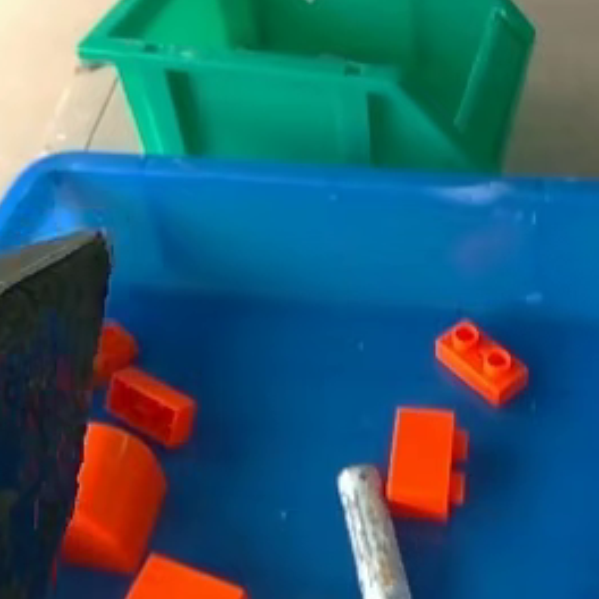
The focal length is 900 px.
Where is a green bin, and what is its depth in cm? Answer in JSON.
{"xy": [380, 44], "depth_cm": 42.7}
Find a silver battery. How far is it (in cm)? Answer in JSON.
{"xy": [359, 486], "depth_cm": 26.4}
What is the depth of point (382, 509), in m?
0.260
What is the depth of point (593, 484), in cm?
27.1
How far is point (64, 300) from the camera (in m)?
0.087
